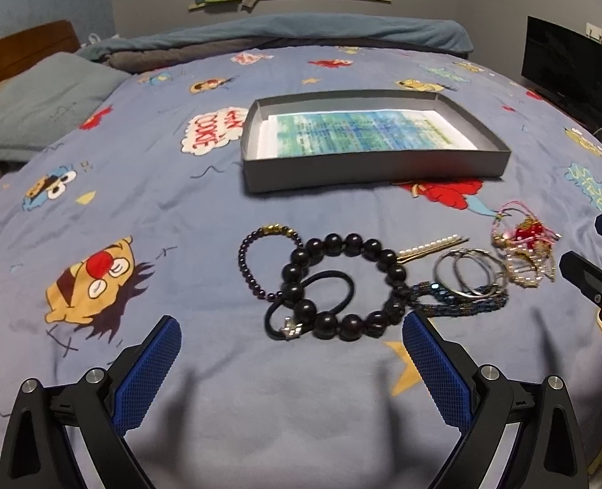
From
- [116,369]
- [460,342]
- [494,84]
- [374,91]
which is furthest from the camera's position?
[494,84]

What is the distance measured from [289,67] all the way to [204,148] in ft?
1.56

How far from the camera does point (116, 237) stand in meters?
0.22

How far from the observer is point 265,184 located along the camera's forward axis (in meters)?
0.24

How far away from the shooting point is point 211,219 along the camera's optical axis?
0.768 feet

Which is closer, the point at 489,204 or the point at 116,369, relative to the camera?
the point at 116,369

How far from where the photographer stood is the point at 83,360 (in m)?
0.14

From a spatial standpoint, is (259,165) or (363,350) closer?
(363,350)

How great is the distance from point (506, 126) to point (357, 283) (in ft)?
1.48

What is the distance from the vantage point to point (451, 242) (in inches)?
7.64

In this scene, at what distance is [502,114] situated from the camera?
0.40 meters

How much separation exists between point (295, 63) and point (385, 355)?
2.542 feet

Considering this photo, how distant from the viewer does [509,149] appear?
232 mm

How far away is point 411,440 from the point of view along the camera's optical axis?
4.28 inches

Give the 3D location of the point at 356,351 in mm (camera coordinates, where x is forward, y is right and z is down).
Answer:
(147, 32, 61)

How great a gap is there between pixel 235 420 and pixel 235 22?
1.26 m

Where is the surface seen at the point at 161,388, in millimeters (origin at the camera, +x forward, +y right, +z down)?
(130, -81, 85)

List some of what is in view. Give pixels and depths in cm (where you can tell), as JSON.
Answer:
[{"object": "black TV", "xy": [571, 71]}, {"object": "folded blue blanket", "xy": [292, 33], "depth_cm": 87.2}, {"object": "pearl hair pin", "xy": [432, 249], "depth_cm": 19.2}, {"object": "black hair tie", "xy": [314, 298]}, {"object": "shallow grey box", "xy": [374, 166], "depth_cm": 23.8}, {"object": "large black bead bracelet", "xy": [348, 287]}]
